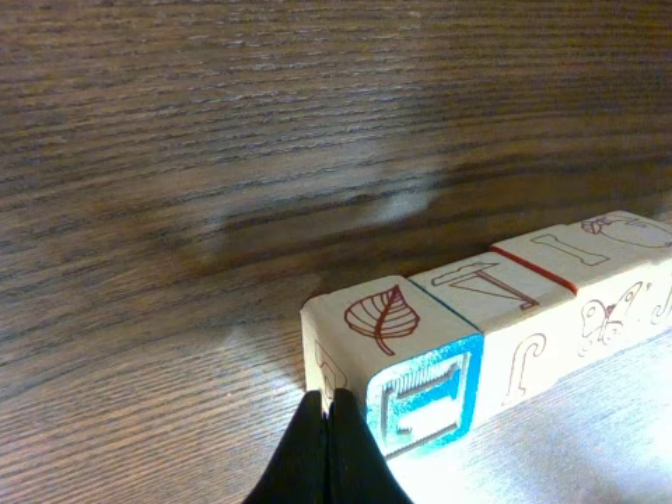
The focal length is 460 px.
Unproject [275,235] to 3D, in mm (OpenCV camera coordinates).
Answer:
(-13, -4, 100)

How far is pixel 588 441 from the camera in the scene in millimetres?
225

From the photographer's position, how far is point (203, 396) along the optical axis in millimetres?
107

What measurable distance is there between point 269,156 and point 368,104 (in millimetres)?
25

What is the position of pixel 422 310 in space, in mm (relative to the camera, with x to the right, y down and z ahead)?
(20, 13, 104)

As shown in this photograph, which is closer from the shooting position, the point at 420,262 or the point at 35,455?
the point at 35,455

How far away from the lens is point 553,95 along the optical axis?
0.409 feet

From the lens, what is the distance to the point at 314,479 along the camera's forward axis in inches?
2.42

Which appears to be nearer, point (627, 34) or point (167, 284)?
point (167, 284)

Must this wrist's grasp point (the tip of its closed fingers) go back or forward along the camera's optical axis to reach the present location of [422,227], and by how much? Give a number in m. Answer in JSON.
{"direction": "forward", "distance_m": 0.025}

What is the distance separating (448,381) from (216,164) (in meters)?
0.066

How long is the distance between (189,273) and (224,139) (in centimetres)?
2.9

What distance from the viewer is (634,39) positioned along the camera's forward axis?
0.132 metres

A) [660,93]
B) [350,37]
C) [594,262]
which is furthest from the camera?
[660,93]

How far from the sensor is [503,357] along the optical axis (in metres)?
0.103

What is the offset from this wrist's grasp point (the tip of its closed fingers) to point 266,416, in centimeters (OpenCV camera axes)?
(-1.6, 0.9, 2.3)

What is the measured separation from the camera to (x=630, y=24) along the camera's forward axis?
0.129 m

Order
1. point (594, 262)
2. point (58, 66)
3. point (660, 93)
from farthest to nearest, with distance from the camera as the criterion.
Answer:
point (660, 93), point (594, 262), point (58, 66)

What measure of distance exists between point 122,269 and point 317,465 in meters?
0.052

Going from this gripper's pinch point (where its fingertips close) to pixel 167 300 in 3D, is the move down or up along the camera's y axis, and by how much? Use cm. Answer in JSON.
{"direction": "up", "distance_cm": 2.4}

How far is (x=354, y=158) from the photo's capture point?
0.103m

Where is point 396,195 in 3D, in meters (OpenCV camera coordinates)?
(0.015, -0.014, 0.112)

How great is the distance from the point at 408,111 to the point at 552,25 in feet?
0.155

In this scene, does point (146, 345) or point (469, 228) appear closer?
point (146, 345)

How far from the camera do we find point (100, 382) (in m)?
0.094

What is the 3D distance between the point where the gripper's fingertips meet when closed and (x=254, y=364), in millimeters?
25

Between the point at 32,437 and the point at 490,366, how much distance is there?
0.098m
